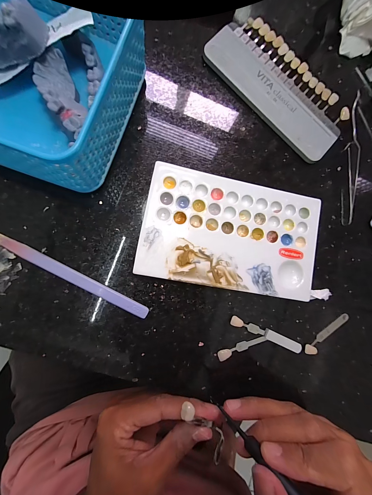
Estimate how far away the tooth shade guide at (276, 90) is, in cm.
20.6
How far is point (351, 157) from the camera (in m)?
0.206
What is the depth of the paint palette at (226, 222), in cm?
18.7
